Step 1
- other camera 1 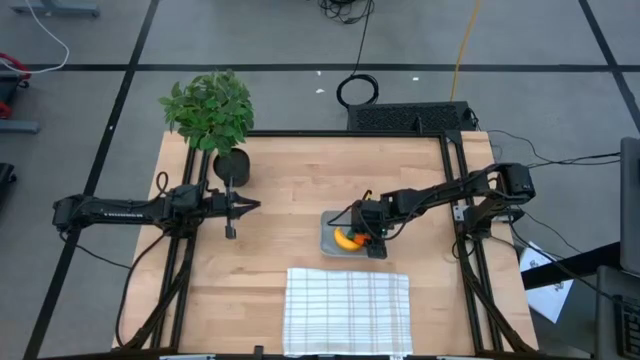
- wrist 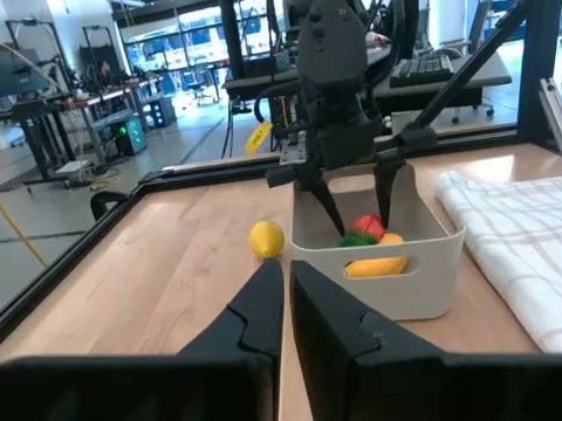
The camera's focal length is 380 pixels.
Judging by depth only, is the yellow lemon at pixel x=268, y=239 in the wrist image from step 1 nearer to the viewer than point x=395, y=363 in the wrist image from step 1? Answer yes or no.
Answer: No
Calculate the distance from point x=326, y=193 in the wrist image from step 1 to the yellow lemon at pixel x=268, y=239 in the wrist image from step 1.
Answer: Looks like 0.3 ft.
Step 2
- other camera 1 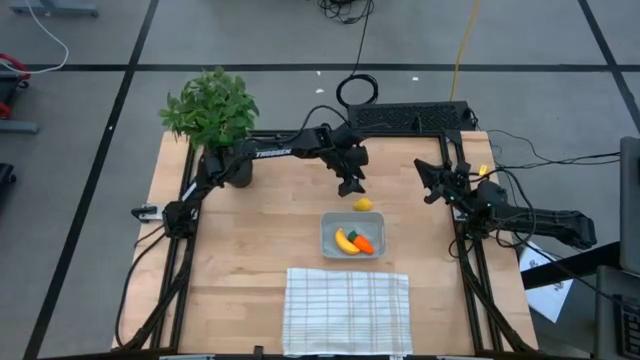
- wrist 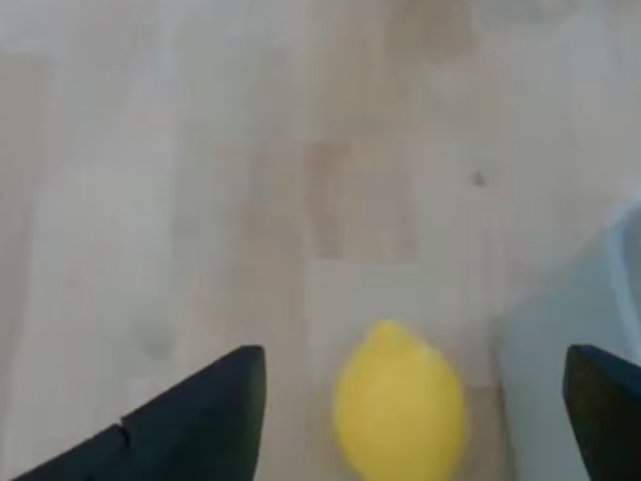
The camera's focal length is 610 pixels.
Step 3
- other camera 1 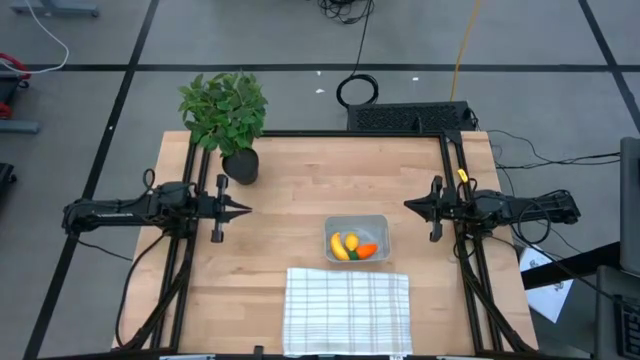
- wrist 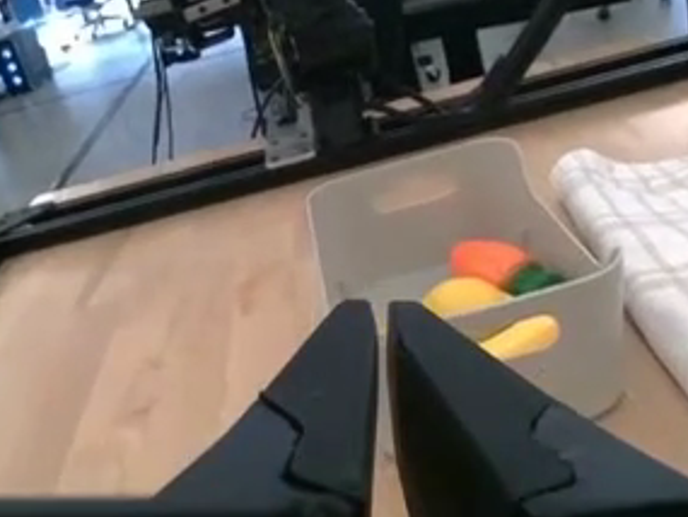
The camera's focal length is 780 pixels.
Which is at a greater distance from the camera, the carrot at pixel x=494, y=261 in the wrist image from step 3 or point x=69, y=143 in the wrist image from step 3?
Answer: That's point x=69, y=143 in the wrist image from step 3.
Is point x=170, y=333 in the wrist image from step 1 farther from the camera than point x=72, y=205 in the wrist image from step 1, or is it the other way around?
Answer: Point x=72, y=205 in the wrist image from step 1.
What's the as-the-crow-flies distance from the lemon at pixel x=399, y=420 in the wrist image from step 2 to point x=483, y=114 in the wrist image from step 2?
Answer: approx 0.5 ft
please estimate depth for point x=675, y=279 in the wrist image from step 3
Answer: 1.4 ft.
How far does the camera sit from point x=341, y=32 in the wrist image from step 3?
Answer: Approximately 2.3 ft.
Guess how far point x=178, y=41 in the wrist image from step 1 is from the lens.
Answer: 15.9 ft or so.
